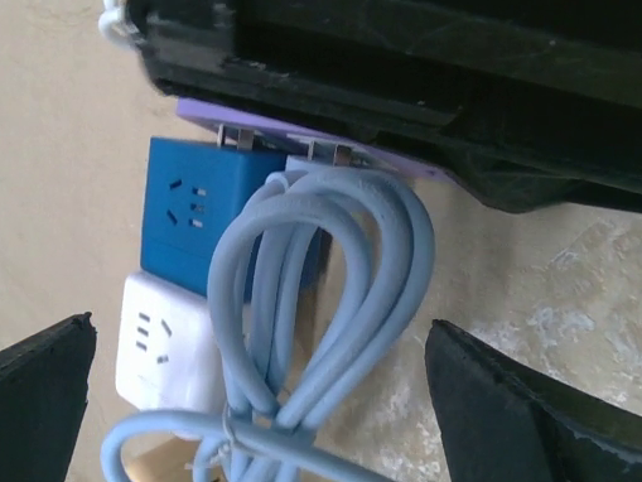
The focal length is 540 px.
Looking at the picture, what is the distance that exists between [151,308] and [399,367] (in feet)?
0.359

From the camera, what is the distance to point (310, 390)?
0.518 ft

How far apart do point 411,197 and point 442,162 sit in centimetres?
2.0

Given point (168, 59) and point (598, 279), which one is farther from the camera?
point (598, 279)

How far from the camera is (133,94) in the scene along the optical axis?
0.326 m

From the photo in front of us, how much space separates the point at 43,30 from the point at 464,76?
0.391 meters

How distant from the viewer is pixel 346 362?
15.5 centimetres

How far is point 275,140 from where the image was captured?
7.89 inches

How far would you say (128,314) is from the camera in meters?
0.217

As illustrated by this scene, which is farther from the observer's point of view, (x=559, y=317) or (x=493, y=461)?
(x=559, y=317)

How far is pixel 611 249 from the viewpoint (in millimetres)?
192

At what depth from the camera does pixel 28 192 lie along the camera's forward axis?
40.3 cm

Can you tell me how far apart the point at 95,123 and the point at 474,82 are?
1.060 feet

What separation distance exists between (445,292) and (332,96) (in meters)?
0.164

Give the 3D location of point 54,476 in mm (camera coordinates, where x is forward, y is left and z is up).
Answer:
(119, 61, -54)

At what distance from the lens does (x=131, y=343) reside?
0.709ft

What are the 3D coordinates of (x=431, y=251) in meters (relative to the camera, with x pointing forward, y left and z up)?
(0.149, -0.030, -0.003)

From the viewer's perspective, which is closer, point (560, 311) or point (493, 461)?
point (493, 461)

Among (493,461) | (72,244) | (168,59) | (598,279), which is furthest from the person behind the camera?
(72,244)

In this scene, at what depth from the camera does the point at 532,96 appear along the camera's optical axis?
0.274 ft

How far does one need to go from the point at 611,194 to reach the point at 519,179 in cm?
2.4

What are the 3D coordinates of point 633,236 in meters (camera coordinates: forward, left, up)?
(0.188, -0.105, 0.001)

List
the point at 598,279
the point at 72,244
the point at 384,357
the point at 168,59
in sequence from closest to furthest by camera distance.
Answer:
the point at 168,59 < the point at 598,279 < the point at 384,357 < the point at 72,244
